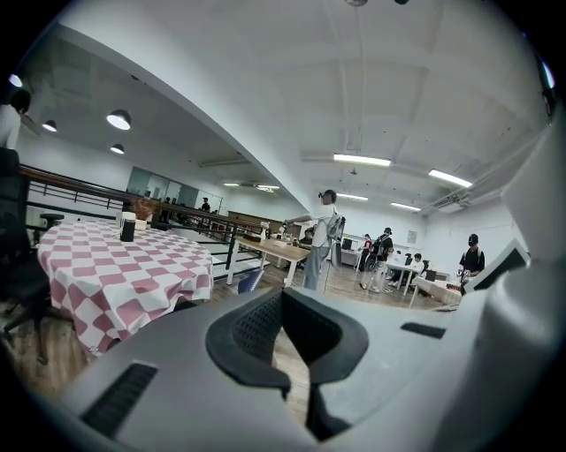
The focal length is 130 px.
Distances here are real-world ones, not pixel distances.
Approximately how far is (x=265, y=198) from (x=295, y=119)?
3.635 meters

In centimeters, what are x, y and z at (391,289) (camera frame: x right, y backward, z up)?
(317.6, -297.4, -191.2)

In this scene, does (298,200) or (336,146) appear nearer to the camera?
(336,146)

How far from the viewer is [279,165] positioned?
3.114 meters

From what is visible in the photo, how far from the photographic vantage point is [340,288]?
8.929ft

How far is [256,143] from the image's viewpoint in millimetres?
2158

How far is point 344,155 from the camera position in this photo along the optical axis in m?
2.487

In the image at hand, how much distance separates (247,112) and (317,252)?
2.527 metres

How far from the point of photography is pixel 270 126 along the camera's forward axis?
2410 millimetres

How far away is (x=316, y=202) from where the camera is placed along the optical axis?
6.119m

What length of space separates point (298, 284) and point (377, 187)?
485.7 cm

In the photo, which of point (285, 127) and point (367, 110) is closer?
point (367, 110)

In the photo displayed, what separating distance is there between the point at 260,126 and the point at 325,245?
7.900 ft

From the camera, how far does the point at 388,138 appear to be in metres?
2.363

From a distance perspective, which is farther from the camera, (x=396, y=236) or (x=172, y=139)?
(x=396, y=236)

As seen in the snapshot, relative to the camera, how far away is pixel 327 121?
8.327 ft

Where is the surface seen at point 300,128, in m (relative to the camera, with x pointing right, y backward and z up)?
(0.484, -2.986, 2.448)

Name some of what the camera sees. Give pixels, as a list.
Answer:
- table (115, 283)
- chair (249, 282)
